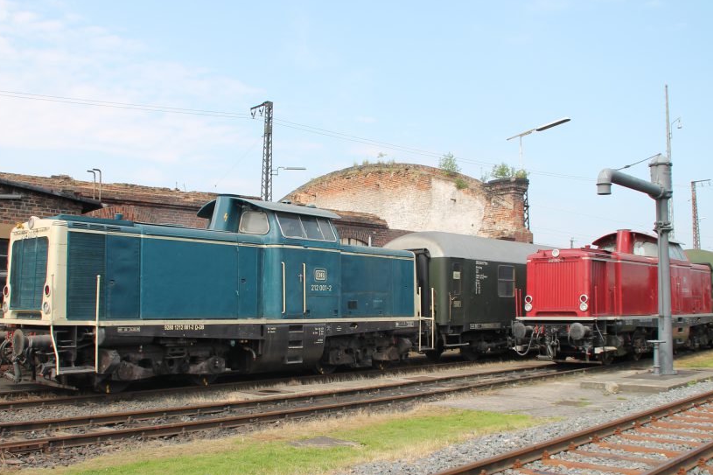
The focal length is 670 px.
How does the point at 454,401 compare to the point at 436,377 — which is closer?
the point at 454,401

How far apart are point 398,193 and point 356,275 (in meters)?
15.8

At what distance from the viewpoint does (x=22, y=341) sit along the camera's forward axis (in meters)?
10.2

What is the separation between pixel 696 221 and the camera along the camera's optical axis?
45484 millimetres

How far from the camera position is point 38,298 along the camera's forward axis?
10850mm

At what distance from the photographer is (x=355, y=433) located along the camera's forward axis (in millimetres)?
8685

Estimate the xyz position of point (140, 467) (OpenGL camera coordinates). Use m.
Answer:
(-2.24, -2.38, -6.88)

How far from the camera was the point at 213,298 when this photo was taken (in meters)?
12.1

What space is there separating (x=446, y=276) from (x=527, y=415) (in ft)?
25.0

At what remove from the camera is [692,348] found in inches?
870

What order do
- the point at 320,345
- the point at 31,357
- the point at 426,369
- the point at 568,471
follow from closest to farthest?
the point at 568,471
the point at 31,357
the point at 320,345
the point at 426,369

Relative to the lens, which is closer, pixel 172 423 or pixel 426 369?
pixel 172 423

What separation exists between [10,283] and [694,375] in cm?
1336

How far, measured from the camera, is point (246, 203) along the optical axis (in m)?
13.4

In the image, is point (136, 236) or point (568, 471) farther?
point (136, 236)

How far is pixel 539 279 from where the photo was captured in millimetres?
17426

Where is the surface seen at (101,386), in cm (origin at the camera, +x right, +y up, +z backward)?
(-436, -255, -1141)

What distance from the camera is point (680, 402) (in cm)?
1007

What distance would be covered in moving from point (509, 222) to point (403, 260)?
12657 millimetres

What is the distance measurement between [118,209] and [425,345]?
8742 millimetres

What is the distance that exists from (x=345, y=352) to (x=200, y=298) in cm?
411

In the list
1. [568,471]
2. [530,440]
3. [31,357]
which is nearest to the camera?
[568,471]

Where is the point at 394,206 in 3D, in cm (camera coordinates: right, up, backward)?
(173, 137, -3028)
